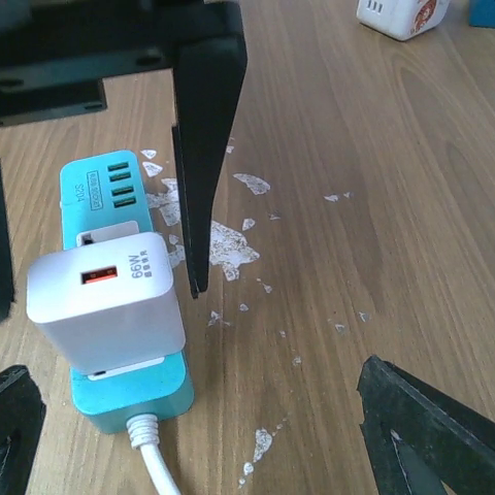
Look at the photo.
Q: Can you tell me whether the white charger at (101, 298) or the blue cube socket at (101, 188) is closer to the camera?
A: the white charger
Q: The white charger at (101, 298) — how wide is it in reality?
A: about 4.8 cm
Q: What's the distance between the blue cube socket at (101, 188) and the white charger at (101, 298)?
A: about 11.7 cm
